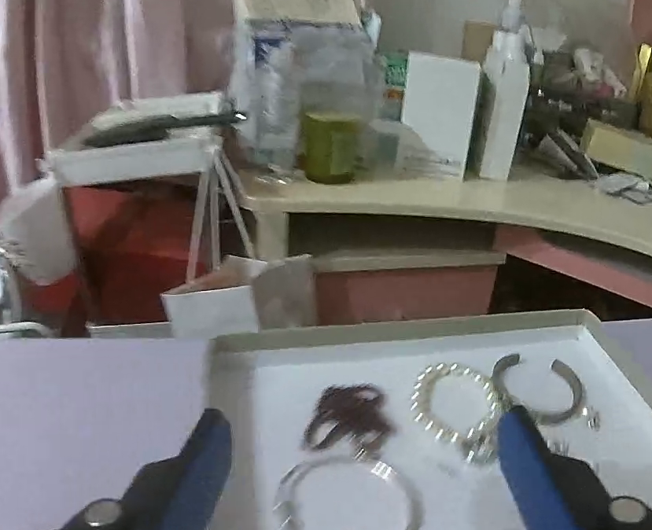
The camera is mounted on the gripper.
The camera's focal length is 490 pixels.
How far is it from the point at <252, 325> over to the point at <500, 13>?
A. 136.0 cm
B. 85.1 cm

B. 85.1 cm

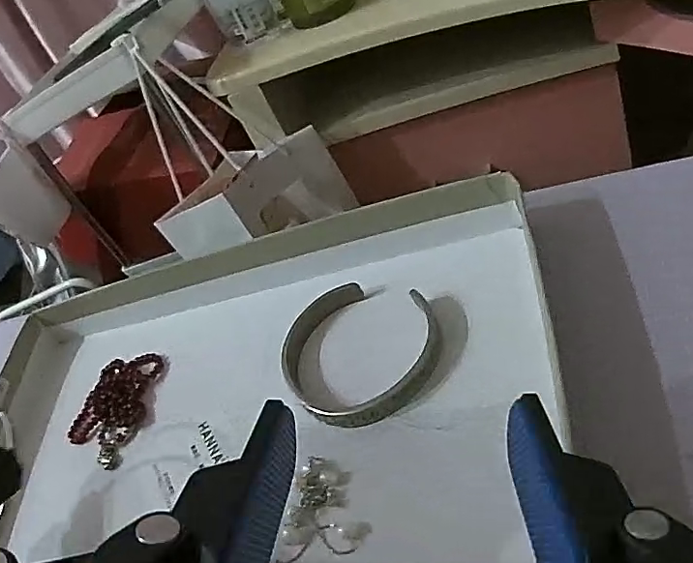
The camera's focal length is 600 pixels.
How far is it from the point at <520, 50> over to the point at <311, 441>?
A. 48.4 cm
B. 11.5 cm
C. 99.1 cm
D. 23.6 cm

A. 48.4 cm

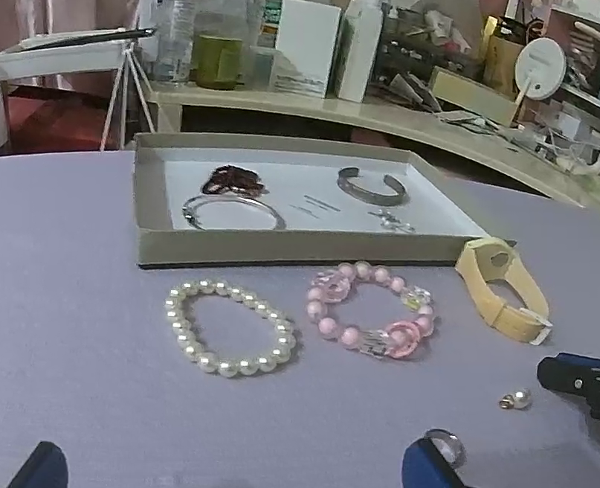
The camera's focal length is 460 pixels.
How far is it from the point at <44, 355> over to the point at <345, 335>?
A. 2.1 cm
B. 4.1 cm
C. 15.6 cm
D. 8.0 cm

C. 15.6 cm

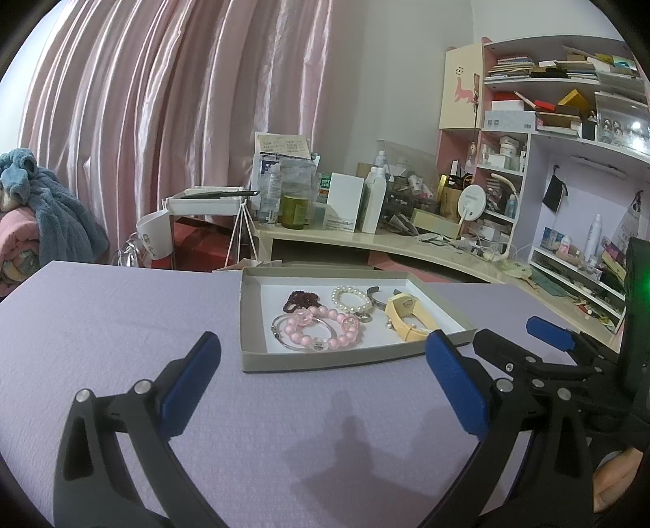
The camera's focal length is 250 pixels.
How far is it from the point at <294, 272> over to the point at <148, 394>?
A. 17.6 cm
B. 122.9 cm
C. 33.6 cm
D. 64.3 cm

C. 33.6 cm

